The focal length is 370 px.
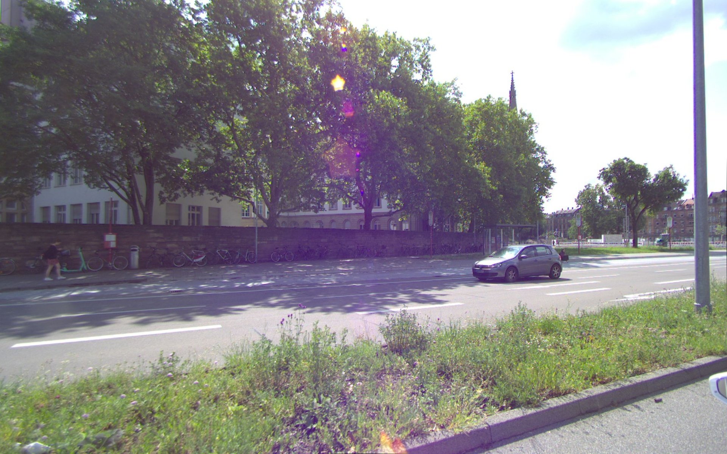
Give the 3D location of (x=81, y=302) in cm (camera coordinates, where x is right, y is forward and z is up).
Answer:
(-733, 961, -181)

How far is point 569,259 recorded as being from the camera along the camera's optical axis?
2672 centimetres

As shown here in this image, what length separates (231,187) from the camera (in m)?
22.9

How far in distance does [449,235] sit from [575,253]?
43.4 ft

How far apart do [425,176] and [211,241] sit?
15318mm

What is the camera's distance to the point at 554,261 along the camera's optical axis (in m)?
16.0

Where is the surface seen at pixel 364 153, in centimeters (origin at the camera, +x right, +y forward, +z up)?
(-12, 2473, 488)

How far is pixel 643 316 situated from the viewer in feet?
20.1

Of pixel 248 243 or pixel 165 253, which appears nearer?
pixel 165 253

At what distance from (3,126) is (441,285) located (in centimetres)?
1752

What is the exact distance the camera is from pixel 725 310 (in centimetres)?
627

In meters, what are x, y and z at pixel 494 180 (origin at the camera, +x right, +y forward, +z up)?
(12.61, 36.67, 4.65)

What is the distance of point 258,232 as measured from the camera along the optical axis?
24006mm

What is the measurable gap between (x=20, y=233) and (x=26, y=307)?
36.1ft

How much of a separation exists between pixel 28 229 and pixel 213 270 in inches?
342

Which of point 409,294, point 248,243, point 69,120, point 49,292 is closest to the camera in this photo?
point 409,294

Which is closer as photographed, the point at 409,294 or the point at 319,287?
the point at 409,294

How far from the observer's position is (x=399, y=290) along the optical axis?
1145 cm

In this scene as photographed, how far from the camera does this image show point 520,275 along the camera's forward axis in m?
16.2

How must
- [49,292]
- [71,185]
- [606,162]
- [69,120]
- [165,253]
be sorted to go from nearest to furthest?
[49,292] → [69,120] → [165,253] → [71,185] → [606,162]

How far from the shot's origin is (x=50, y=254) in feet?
49.0

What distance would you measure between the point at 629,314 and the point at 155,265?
65.6 feet
